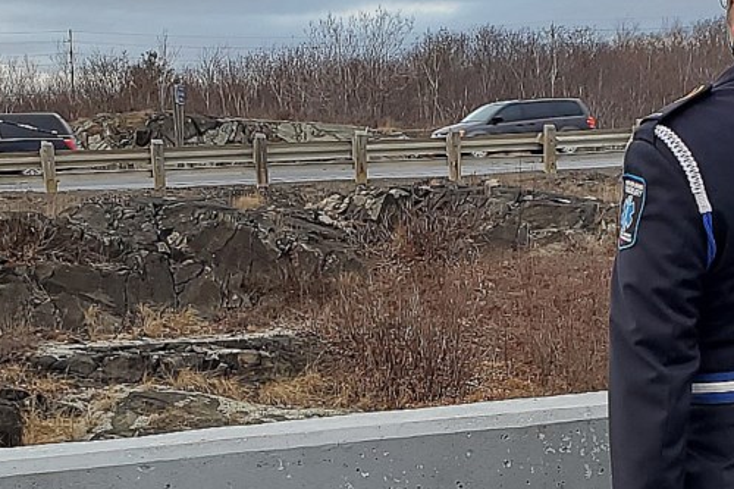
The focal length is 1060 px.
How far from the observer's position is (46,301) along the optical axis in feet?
41.1

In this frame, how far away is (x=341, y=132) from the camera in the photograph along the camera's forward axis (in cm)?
3387

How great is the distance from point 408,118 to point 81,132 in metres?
14.0

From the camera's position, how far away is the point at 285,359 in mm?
9935

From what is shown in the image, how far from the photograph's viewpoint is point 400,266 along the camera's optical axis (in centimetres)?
1326

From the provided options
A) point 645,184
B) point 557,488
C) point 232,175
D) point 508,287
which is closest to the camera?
point 645,184

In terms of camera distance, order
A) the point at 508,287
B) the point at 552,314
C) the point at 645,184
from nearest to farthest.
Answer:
the point at 645,184 < the point at 552,314 < the point at 508,287

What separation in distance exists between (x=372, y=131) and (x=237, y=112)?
925 cm

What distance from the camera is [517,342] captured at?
7.72 meters

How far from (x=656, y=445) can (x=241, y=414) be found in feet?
23.1

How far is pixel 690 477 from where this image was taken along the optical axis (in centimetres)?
183

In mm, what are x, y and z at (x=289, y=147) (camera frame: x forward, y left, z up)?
(21100, 1539, 1930)

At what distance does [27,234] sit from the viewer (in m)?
15.2

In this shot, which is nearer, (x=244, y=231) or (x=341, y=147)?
(x=244, y=231)

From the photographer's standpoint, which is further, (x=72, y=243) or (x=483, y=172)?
(x=483, y=172)

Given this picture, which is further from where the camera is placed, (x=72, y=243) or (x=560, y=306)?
(x=72, y=243)

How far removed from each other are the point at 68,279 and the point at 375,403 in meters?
7.77

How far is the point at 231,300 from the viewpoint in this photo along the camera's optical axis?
13.5 m

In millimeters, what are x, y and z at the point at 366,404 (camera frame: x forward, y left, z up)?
(7354, 6, -1112)

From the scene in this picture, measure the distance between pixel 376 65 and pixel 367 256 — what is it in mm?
31671

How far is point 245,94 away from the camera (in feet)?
141

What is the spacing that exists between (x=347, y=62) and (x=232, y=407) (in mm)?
37482

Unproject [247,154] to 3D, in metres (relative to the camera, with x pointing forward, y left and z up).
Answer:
(21.23, 2.40, 1.80)
